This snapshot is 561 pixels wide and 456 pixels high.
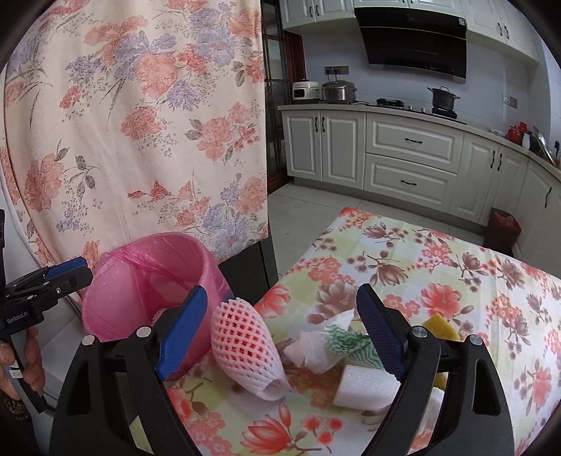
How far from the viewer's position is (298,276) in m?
0.344

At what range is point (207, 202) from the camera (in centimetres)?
53.2

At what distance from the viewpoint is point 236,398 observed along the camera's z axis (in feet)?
0.633

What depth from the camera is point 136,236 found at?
404mm

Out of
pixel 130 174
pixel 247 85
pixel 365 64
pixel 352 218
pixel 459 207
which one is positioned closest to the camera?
pixel 130 174

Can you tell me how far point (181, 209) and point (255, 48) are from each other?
1.645ft

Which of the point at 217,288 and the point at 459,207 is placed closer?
the point at 217,288

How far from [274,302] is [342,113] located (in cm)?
158.7

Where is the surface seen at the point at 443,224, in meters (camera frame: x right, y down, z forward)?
(1.275, -0.061, 1.362)

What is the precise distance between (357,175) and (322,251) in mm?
1467

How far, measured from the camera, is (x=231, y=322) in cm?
20.6

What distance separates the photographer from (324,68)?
1.727 m

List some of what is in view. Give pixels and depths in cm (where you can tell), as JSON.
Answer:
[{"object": "floral table", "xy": [455, 280], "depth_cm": 27.7}, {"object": "foam fruit net", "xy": [245, 350]}]

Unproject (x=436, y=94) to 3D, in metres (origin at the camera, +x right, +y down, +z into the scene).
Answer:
(1.170, -1.041, 1.069)

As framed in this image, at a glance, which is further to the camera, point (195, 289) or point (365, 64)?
point (365, 64)

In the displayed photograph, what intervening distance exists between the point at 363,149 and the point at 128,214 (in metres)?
1.593

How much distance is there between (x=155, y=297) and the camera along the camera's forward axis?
0.399 metres

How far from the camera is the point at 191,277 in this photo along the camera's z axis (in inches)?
15.79
